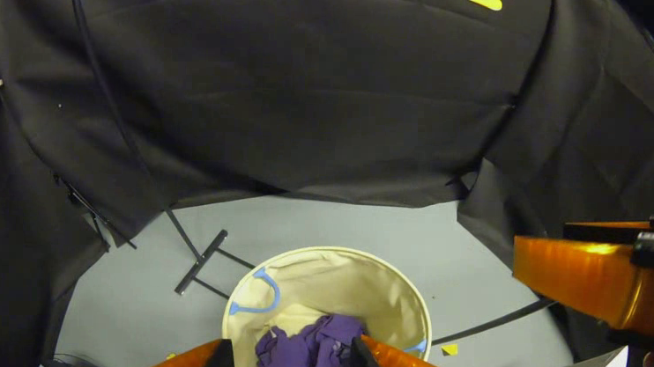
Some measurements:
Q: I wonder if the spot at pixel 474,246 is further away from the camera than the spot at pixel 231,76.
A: yes
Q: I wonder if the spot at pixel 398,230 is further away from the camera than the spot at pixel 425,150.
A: yes
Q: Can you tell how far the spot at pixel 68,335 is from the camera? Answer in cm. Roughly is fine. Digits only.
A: 66
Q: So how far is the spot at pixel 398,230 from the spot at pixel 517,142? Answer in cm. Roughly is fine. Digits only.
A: 66
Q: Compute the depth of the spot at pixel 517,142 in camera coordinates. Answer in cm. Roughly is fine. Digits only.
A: 89
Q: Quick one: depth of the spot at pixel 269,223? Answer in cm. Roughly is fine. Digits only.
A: 113
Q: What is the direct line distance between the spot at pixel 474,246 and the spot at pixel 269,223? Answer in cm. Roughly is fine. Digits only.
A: 93
